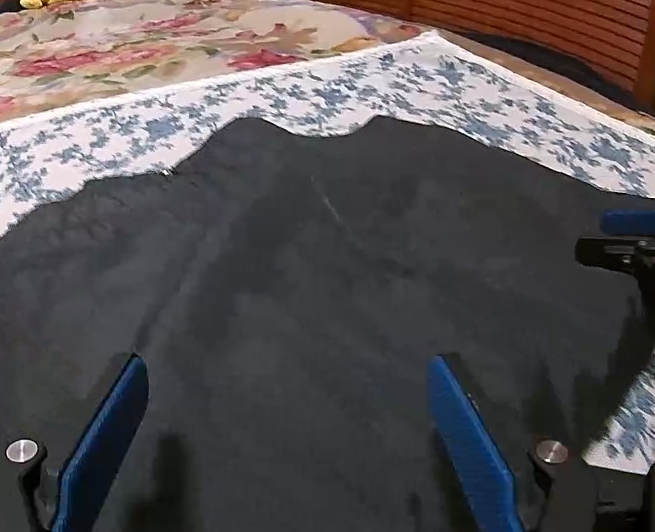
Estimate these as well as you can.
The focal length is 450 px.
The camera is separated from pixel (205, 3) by one hundred twenty-three centimetres.
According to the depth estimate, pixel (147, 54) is seventy-three centimetres from the camera.
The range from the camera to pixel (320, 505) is fourteen centimetres.
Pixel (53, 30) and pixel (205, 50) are sixty-six centimetres apart.
